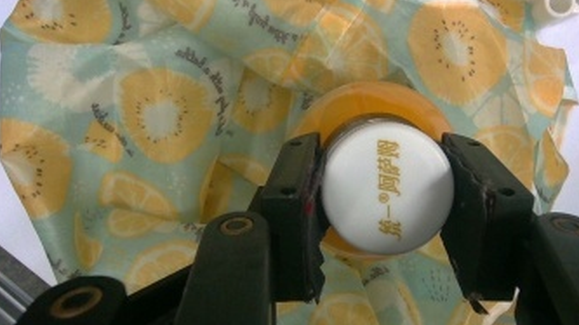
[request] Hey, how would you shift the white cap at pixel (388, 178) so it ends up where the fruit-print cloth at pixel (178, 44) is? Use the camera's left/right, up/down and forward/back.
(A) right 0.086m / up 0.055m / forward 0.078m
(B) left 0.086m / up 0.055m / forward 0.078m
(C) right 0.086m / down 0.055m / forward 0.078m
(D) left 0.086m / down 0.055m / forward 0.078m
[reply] B
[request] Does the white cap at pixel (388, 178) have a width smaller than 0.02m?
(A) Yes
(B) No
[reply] B
